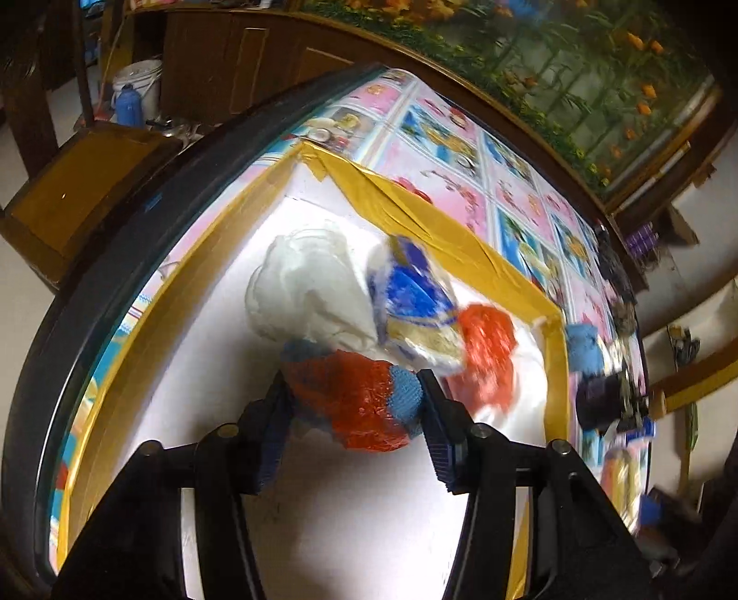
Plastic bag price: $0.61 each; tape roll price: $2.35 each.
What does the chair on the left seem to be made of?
The chair seems to be made of wood.
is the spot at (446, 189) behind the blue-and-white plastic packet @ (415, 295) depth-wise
yep
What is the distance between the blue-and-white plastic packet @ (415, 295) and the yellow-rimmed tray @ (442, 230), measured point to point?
My estimate is 5.8 centimeters.
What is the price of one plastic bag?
One plastic bag costs $0.61.
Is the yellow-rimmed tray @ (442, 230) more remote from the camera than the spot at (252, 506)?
yep
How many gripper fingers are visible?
Two fingers
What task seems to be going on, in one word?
Sorting
